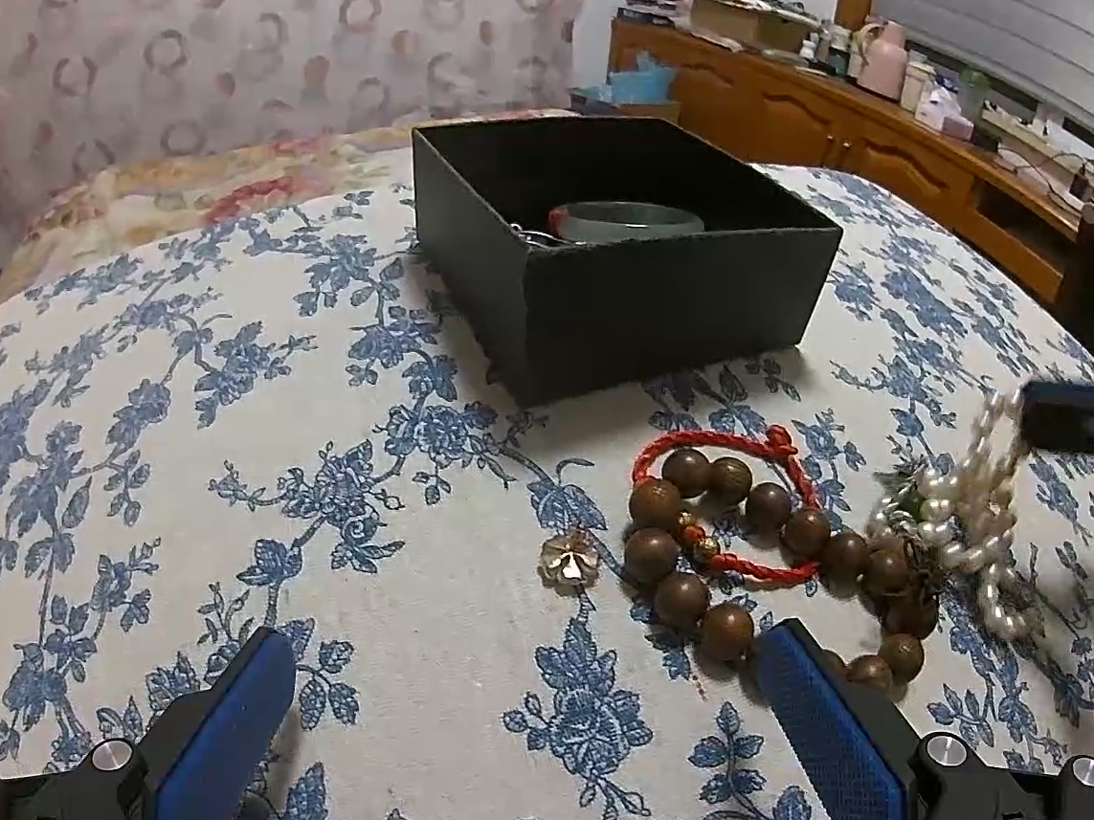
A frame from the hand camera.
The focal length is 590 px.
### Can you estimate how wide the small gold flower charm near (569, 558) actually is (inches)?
0.6 inches

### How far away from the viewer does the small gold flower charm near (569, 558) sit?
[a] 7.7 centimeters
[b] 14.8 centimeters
[b]

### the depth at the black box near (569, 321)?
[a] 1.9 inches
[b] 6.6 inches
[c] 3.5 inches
[b]

